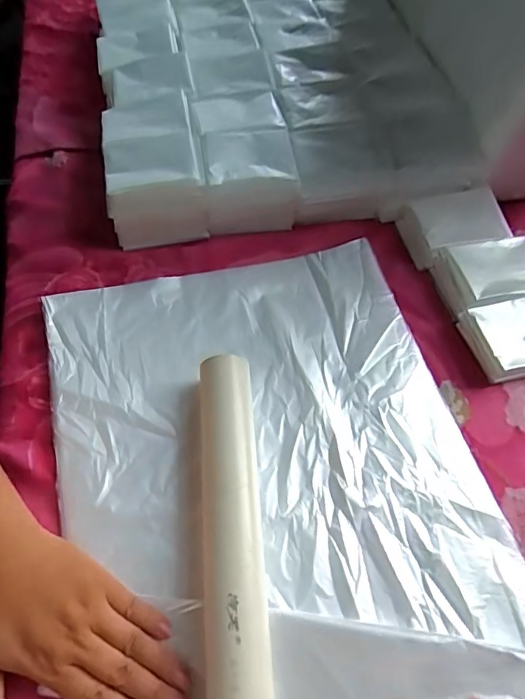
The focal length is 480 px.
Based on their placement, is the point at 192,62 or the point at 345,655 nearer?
the point at 345,655

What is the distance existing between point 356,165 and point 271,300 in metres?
0.157

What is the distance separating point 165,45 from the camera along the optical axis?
543 mm

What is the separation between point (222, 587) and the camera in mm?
285

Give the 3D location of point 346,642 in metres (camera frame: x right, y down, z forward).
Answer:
(0.051, 0.186, 0.305)

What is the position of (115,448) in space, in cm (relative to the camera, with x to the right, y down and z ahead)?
(-11.6, 7.7, 36.0)

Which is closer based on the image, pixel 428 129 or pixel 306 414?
pixel 306 414

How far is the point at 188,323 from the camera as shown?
1.400ft

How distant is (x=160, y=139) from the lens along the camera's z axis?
1.534ft

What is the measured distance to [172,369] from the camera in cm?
40.2

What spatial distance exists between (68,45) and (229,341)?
1.717 ft

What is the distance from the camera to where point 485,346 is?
426 mm

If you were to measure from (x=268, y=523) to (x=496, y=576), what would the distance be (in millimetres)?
157

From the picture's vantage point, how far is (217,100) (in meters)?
0.502

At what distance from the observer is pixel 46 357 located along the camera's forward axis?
39.6 cm

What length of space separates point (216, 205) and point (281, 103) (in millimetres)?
142

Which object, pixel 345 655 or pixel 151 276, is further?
pixel 151 276

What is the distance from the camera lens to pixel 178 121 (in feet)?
1.574

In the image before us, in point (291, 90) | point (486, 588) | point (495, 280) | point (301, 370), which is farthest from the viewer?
point (291, 90)

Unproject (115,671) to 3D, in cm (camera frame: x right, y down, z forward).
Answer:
(-9.0, 19.4, 27.3)

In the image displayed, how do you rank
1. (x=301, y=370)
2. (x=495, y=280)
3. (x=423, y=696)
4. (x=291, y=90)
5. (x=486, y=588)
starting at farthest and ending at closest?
(x=291, y=90) → (x=495, y=280) → (x=301, y=370) → (x=486, y=588) → (x=423, y=696)

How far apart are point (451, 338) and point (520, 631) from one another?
0.230 metres

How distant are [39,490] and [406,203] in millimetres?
424
